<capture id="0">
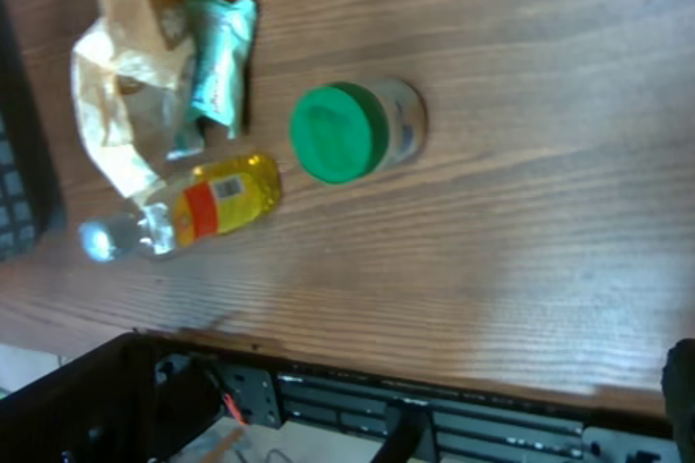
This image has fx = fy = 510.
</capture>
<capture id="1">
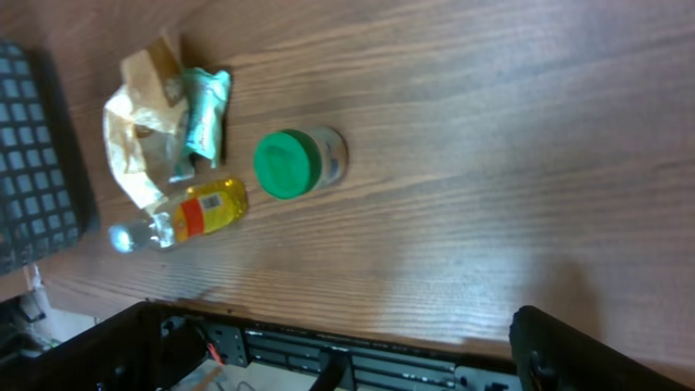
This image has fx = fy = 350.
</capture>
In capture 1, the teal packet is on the left.
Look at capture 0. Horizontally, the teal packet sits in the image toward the left.
